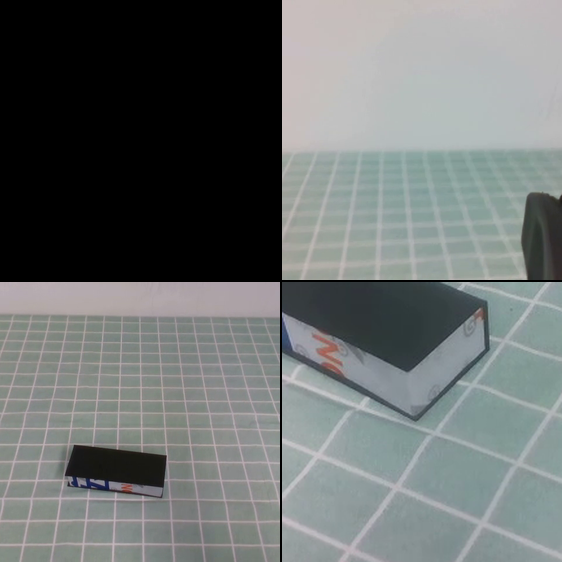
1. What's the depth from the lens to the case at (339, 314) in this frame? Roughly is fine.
42 cm
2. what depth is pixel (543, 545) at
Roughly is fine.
35 cm
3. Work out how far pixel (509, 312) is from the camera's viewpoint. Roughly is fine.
46 cm
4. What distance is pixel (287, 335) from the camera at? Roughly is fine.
44 cm
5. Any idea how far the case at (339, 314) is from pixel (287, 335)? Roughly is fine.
4 cm
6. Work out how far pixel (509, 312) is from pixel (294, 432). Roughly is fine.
15 cm
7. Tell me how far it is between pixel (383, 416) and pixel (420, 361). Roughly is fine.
4 cm
